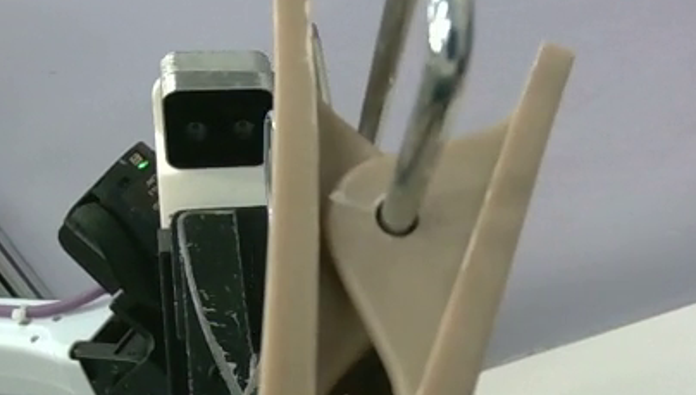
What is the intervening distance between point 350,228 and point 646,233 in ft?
2.386

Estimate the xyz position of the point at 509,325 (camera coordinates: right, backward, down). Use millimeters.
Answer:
(175, -800, 139)

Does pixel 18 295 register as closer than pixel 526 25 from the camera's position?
No

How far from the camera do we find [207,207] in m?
0.293

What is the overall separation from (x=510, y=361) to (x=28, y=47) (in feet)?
1.924

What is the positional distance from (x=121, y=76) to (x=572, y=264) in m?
0.482

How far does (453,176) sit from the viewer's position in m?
0.085

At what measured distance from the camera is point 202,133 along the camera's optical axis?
11.39 inches

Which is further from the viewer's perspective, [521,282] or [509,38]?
[521,282]

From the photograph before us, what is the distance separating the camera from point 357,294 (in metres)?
0.078

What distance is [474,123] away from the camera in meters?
0.711

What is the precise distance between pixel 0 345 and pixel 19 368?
18 millimetres

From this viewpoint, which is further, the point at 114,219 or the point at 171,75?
the point at 114,219

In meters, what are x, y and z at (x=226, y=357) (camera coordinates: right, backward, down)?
(-0.044, -0.262, 0.057)

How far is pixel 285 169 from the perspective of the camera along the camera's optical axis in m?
0.081

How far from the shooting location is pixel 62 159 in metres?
0.751

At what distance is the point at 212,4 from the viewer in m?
0.678

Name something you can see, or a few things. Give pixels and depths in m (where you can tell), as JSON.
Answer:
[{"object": "metal hook", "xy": [440, 19]}, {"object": "wooden clip", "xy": [374, 297], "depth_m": 0.077}]
